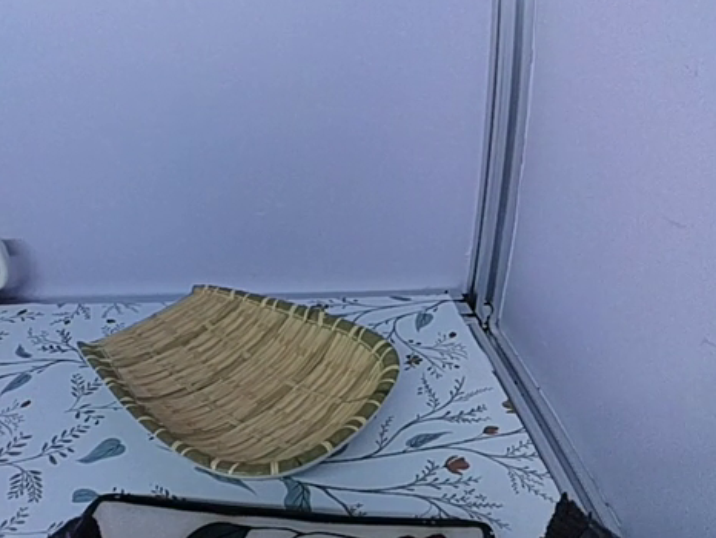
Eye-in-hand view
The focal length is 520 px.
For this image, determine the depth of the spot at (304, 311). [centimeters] about 39.3 centimeters
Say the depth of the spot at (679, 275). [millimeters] about 262 millimeters
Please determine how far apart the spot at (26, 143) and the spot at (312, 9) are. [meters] about 0.299 meters
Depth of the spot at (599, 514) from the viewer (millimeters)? about 302 millimeters
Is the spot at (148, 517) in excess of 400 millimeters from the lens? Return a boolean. false
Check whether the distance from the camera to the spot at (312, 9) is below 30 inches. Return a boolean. true
